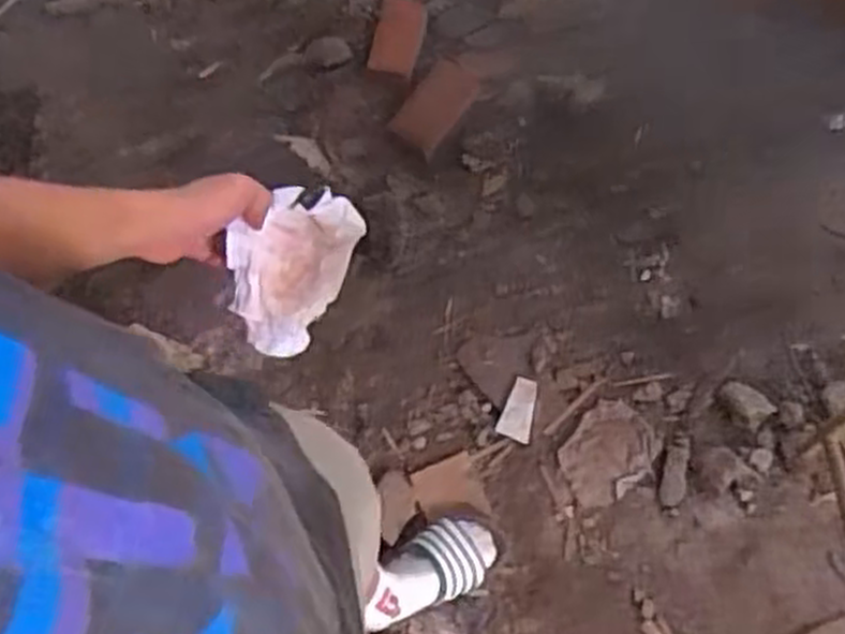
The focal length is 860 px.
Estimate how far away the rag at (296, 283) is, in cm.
78.6
